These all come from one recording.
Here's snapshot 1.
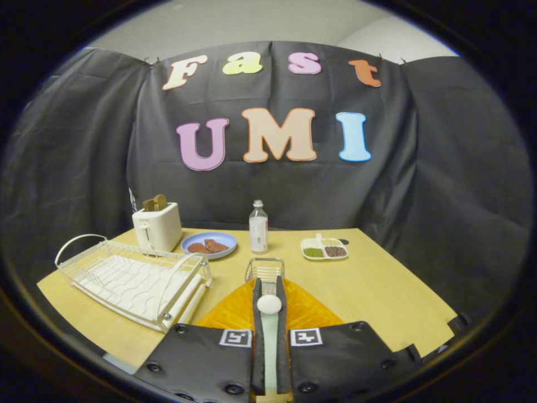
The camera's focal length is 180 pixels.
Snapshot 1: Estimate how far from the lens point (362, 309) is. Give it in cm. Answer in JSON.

{"result_cm": 29.9}

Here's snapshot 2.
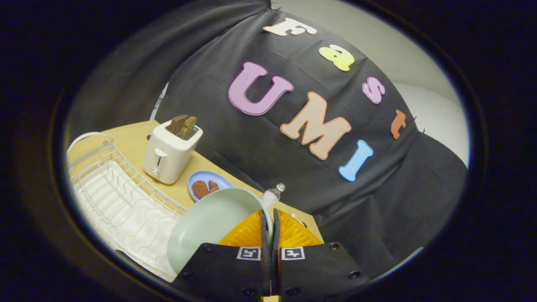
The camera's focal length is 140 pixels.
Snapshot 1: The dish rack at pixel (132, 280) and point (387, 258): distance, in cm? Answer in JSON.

{"result_cm": 79.5}

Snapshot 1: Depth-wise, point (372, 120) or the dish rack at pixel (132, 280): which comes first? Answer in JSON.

{"result": "dish rack at pixel (132, 280)"}

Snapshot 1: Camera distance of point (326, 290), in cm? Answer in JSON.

{"result_cm": 39.1}

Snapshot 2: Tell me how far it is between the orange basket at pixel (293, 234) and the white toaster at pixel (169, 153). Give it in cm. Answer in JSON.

{"result_cm": 36.2}

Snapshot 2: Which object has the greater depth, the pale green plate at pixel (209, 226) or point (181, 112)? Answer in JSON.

{"result": "point (181, 112)"}

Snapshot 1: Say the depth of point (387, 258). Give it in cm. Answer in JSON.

{"result_cm": 51.0}

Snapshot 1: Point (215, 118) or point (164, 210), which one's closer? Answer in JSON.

{"result": "point (164, 210)"}

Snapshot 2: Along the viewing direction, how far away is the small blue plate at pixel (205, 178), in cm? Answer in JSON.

{"result_cm": 48.8}

